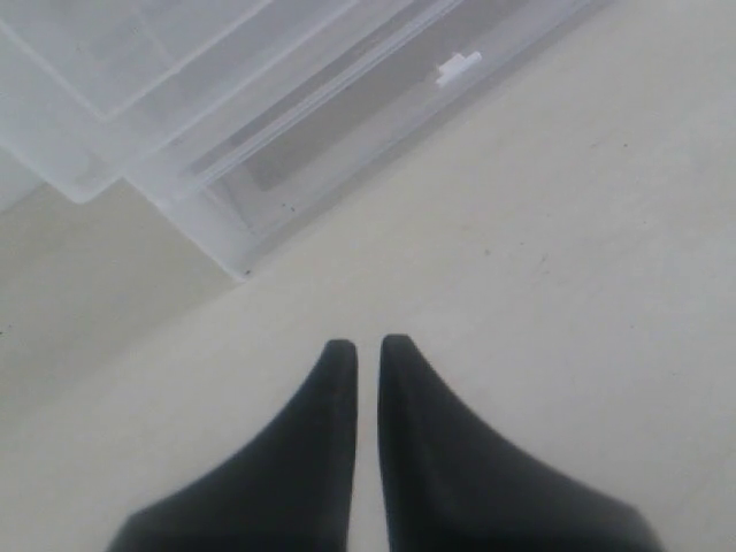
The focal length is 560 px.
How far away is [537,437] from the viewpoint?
9.23 inches

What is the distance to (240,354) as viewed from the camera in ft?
1.055

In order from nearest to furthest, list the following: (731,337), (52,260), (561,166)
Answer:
(731,337) → (561,166) → (52,260)

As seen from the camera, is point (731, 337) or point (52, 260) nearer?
point (731, 337)

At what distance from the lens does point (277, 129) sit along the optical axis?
12.66 inches

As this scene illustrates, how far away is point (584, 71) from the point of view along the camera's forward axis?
13.45 inches

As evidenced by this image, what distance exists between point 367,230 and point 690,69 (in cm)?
19.7

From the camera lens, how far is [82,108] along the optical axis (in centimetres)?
26.1

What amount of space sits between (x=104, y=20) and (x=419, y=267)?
0.192m

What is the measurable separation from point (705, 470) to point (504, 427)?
73 millimetres

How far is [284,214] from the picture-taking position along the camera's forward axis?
1.203 ft

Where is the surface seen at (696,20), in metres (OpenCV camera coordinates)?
(0.189, -0.132, 0.326)

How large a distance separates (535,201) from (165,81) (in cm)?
20.0

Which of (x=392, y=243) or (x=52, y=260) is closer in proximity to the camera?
(x=392, y=243)

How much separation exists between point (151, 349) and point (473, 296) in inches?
7.93

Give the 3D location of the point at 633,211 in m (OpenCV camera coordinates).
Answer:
(0.129, -0.020, 0.276)

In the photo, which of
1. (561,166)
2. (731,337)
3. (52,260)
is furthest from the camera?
(52,260)

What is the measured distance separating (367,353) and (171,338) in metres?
0.134

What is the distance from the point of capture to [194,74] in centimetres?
29.0

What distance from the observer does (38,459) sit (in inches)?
13.15

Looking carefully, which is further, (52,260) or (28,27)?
(52,260)

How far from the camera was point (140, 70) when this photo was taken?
27.3 centimetres

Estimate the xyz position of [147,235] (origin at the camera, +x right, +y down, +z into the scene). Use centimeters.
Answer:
(-16.2, -1.2, 42.3)
